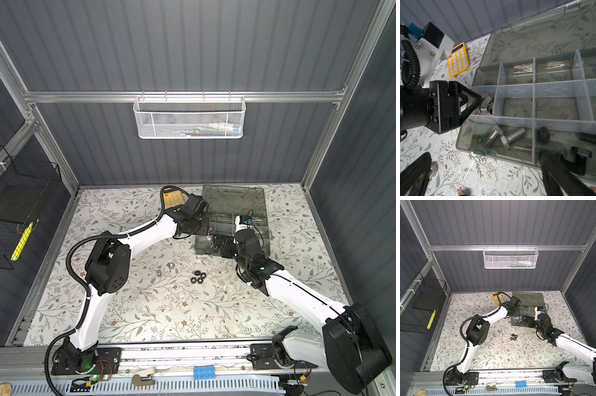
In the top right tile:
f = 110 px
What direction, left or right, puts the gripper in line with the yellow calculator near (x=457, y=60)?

left

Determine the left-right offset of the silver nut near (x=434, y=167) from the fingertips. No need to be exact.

left 13 centimeters

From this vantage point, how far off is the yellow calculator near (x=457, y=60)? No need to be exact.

42 centimeters

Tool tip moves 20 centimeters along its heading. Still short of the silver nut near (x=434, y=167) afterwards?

no

